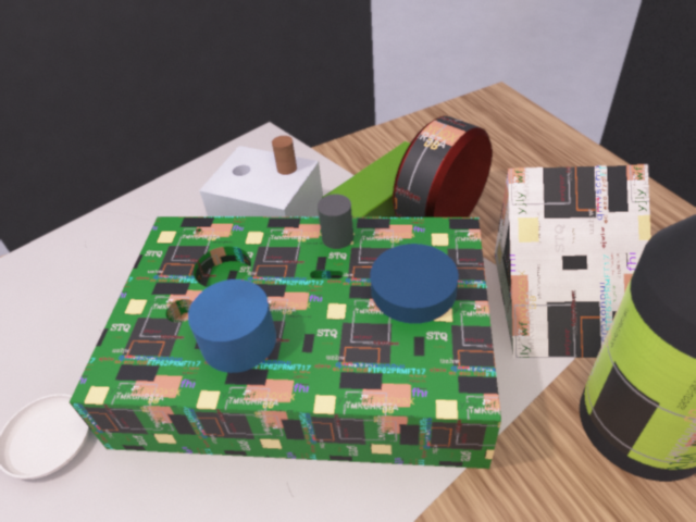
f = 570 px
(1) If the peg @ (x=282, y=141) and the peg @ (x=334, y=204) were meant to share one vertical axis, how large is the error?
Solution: 85 mm
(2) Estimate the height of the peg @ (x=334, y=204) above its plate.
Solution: 27 mm
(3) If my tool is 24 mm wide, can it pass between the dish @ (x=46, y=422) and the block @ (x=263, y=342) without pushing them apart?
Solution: nope
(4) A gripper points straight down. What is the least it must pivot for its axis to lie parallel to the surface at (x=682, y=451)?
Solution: 0°
